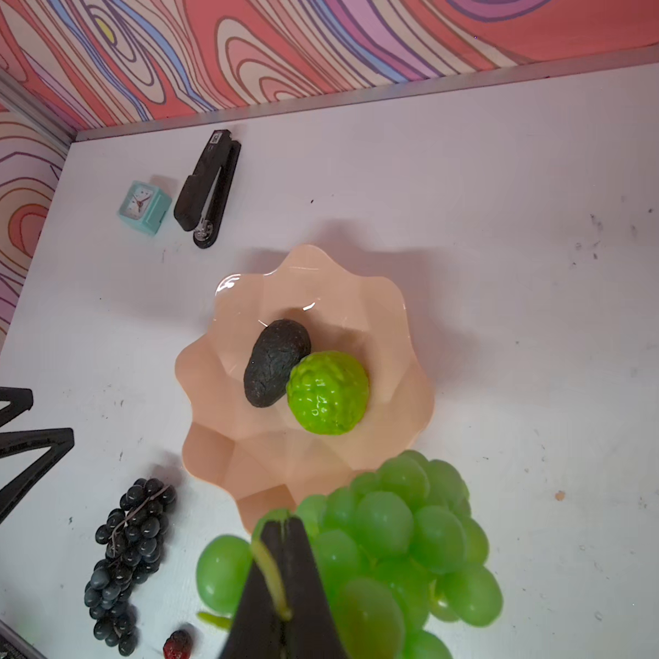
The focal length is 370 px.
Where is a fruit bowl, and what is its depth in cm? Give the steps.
Position in the image: (251, 449)
Opposite edges: (190, 426), (407, 322)
Apparent size = sqrt((407 - 190)^2 + (426 - 322)^2) = 241 px
True size: about 23.7 cm
Distance from the camera = focal length * true size / apparent size = 370 * 23.7 / 241 = 36.4 cm
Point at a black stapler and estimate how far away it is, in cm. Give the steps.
Position in the image: (207, 186)
Opposite edges: (193, 231), (220, 130)
Apparent size = sqrt((220 - 193)^2 + (231 - 130)^2) = 105 px
True size: about 14.1 cm
Distance from the camera = focal length * true size / apparent size = 370 * 14.1 / 105 = 49.7 cm
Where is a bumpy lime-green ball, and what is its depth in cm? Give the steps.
Position in the image: (328, 390)
Opposite edges: (328, 351), (328, 434)
Apparent size = 434 - 351 = 83 px
True size: about 6.9 cm
Distance from the camera = focal length * true size / apparent size = 370 * 6.9 / 83 = 30.8 cm
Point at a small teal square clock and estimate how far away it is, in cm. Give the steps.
Position in the image: (145, 204)
Opposite edges: (134, 227), (154, 186)
Apparent size = sqrt((154 - 134)^2 + (227 - 186)^2) = 46 px
True size: about 6.6 cm
Distance from the camera = focal length * true size / apparent size = 370 * 6.6 / 46 = 53.1 cm
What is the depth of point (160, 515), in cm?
40.1
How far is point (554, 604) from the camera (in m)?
0.280
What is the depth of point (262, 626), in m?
0.062
